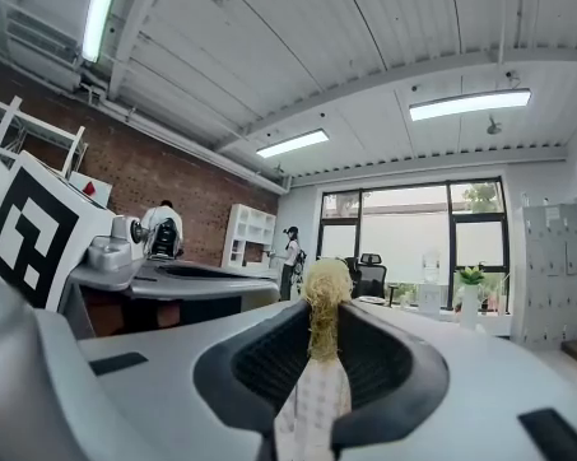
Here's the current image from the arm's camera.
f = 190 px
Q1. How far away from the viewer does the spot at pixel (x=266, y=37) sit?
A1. 1.23 meters or so.

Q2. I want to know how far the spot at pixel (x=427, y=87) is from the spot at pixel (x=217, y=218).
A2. Best guess: 3.76 meters.

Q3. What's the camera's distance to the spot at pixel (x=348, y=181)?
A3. It's about 3.59 meters away.

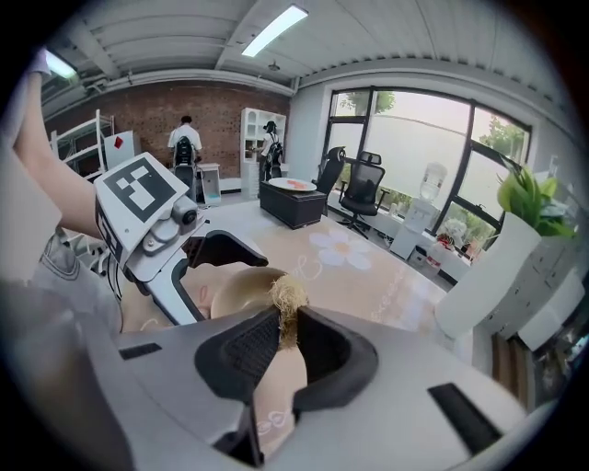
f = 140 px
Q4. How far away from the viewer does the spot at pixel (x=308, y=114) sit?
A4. 2.47 meters or so.

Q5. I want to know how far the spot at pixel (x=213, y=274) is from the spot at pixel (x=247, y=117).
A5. Best guess: 3.28 meters.

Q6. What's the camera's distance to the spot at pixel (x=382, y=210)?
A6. It's about 2.14 meters away.

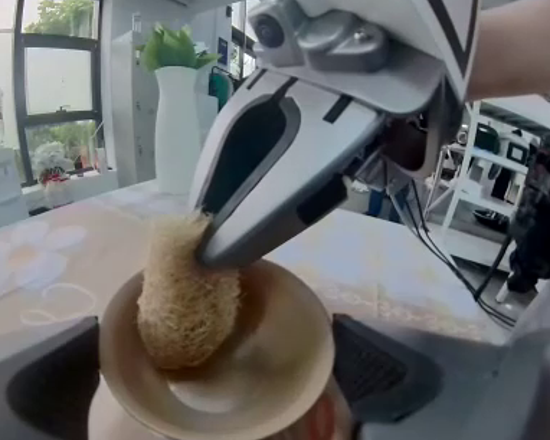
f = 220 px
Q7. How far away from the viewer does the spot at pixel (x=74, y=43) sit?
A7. 1.23 meters or so.

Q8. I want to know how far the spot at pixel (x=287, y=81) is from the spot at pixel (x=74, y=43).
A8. Best guess: 2.96 meters.

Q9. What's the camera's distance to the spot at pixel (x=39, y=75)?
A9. It's about 1.05 meters away.

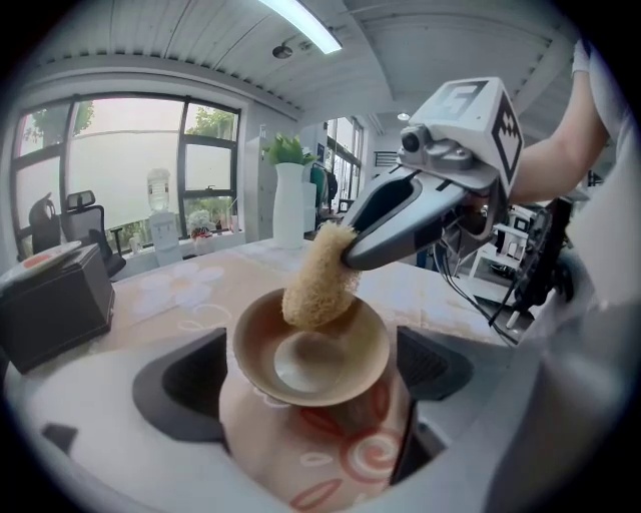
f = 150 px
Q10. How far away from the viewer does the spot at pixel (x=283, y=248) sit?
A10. 0.43 meters or so.

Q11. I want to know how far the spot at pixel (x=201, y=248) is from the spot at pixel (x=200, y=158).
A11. Best guess: 1.43 meters.

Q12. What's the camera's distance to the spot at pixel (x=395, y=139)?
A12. It's about 5.65 meters away.

